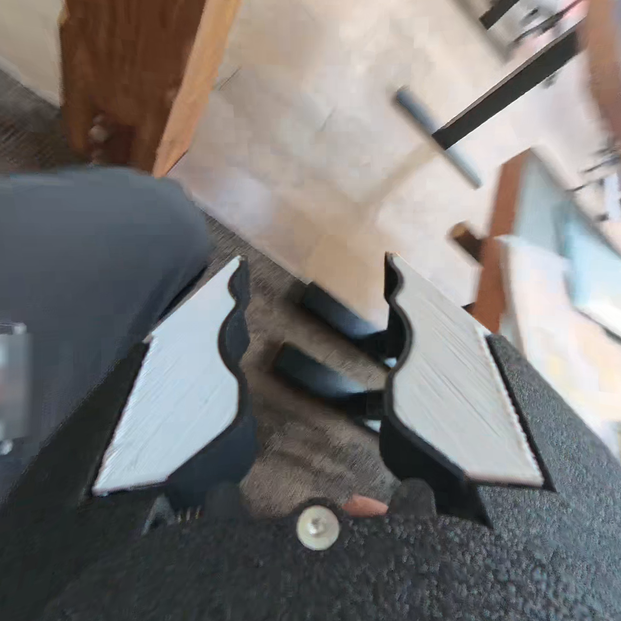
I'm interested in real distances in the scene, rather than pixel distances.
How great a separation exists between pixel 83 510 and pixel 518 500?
0.228ft

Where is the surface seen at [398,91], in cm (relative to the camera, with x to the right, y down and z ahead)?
(36.4, -90.4, 143.7)

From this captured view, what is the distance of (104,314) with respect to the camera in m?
0.22

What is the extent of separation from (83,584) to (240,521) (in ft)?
0.07

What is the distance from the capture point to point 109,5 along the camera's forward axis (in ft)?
1.55

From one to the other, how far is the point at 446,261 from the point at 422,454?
4.600 ft

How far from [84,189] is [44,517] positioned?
0.740 ft

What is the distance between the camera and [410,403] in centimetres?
7.6

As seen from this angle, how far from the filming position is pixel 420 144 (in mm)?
1461

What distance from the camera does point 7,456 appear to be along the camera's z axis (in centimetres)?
17.3

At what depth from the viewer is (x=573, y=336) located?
0.29 metres

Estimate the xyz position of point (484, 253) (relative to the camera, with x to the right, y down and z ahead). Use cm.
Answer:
(15.1, -5.0, 30.8)

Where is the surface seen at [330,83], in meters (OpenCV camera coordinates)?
(0.074, -0.818, 1.260)

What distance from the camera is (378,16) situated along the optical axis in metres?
1.55

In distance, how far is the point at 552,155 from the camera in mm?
2196

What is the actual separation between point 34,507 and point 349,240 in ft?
3.65

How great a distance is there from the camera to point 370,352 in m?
1.06

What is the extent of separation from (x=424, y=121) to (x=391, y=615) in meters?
1.73
